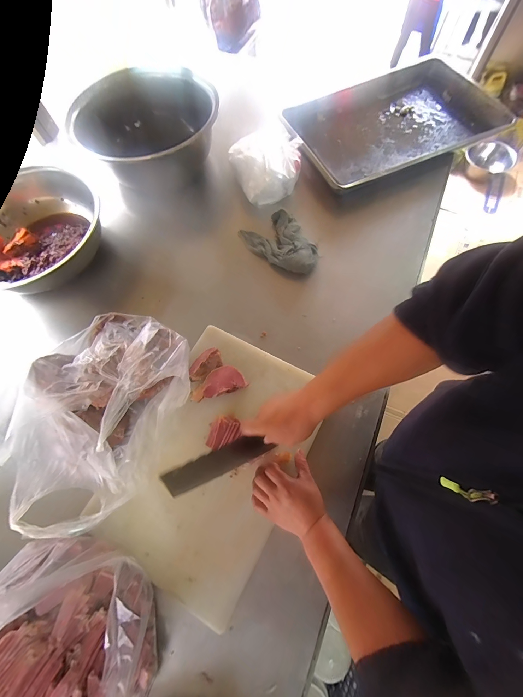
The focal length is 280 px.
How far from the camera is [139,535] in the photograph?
48.6 cm

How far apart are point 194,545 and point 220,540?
45 millimetres

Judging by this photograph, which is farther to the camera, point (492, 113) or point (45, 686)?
point (492, 113)

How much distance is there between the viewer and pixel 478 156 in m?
1.825

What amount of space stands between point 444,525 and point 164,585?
44.9 centimetres

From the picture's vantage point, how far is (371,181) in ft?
2.488

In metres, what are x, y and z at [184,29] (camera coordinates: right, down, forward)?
(-0.351, -1.463, 1.285)

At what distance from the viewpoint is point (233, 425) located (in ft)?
1.783

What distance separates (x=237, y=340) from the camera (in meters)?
0.628

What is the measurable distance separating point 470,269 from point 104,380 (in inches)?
22.08

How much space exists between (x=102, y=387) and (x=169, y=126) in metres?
0.855

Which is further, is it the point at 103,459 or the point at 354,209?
the point at 354,209

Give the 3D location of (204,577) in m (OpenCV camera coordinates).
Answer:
(-0.097, 0.388, 0.474)

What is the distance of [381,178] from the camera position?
0.754 m

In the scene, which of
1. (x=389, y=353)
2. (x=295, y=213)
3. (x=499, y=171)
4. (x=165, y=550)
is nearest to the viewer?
(x=389, y=353)

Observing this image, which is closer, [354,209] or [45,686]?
[45,686]

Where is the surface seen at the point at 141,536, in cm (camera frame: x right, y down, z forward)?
(-20.8, 32.7, 48.6)

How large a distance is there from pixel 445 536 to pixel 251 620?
1.260ft

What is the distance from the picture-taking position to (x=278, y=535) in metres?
0.510

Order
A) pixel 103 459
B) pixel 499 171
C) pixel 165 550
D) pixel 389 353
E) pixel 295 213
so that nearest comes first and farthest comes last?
pixel 389 353 < pixel 103 459 < pixel 165 550 < pixel 295 213 < pixel 499 171

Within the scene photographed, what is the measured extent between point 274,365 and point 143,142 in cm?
84.2

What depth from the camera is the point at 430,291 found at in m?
0.324

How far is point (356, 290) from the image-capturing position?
2.182ft
